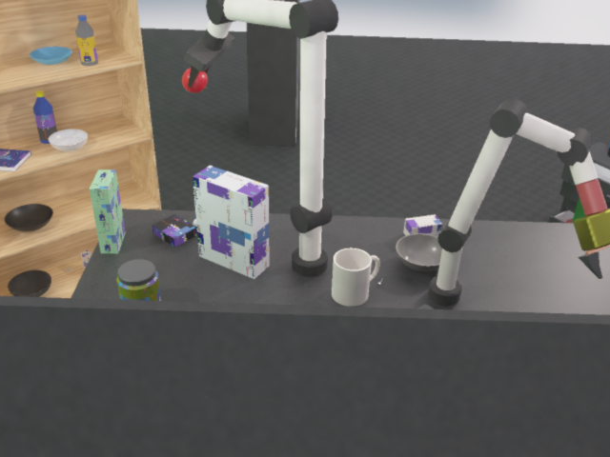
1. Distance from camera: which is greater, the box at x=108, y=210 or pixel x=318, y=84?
That would be the box at x=108, y=210.
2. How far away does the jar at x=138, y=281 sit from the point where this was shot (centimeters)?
Its depth is about 138 cm.
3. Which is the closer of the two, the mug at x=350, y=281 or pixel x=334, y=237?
The mug at x=350, y=281 is nearer the lens.
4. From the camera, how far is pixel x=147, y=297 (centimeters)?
Close to 141 cm.
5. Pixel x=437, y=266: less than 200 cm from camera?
yes
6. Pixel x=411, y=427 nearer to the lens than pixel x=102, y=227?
yes
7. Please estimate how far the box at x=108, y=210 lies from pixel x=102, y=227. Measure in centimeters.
They're about 5 cm apart.
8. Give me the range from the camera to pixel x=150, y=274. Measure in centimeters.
Depth: 140 cm.
